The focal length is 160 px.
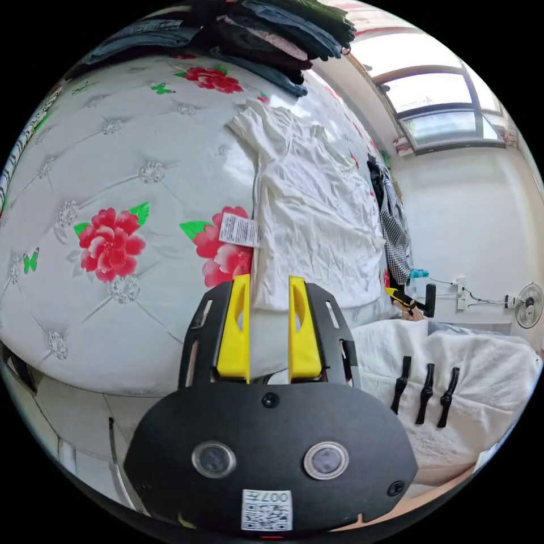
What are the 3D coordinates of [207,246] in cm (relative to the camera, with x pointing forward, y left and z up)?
(17.7, 7.8, 3.6)

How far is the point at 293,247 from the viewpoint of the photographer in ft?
0.864

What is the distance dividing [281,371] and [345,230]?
34.1cm

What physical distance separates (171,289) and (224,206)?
0.397 feet

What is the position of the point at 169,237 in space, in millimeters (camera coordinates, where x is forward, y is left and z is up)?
(150, 114, 42)

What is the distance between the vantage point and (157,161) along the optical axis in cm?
13.4

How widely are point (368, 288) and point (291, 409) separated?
0.504 meters

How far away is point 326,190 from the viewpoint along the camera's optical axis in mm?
336

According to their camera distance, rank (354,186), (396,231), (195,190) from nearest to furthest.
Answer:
1. (195,190)
2. (354,186)
3. (396,231)

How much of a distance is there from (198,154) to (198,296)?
0.617 feet

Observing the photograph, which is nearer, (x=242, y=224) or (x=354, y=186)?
(x=242, y=224)

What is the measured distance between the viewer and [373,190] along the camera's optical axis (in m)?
0.674

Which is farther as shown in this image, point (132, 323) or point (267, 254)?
point (267, 254)

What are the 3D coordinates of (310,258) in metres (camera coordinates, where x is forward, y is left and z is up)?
(0.288, -0.069, 0.034)

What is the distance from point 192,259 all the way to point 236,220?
79 mm

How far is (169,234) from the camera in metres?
0.150

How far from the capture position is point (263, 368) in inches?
8.34

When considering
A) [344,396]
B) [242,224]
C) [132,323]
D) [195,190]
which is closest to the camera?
[344,396]

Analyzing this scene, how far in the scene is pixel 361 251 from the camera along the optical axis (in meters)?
0.432

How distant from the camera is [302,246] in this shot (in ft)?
0.905

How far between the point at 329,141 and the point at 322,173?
0.773 ft

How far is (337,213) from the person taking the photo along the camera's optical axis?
0.354 meters

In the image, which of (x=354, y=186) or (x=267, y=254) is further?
(x=354, y=186)
